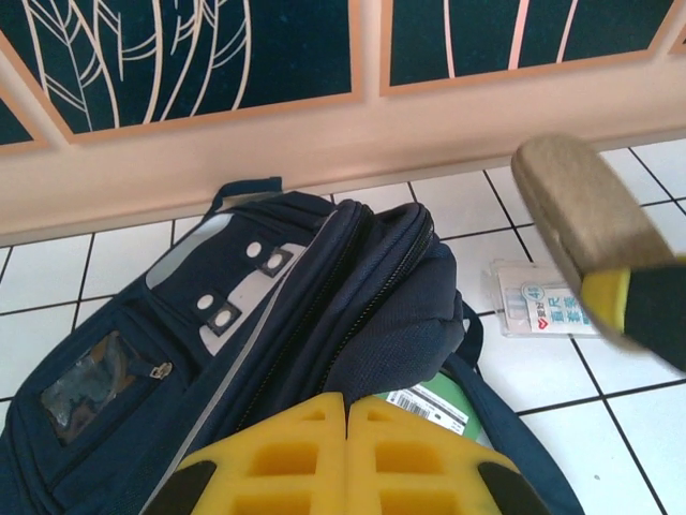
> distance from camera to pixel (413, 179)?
54.5 centimetres
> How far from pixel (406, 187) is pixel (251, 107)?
21.0 centimetres
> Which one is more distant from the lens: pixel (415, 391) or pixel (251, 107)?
Pixel (251, 107)
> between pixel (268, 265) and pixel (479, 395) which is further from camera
Pixel (268, 265)
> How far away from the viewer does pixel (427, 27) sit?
42.7 centimetres
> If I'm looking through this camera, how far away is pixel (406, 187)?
53.8 centimetres
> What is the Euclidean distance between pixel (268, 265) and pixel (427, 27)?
28.8 centimetres
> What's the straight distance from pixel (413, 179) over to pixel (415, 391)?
30.1 centimetres
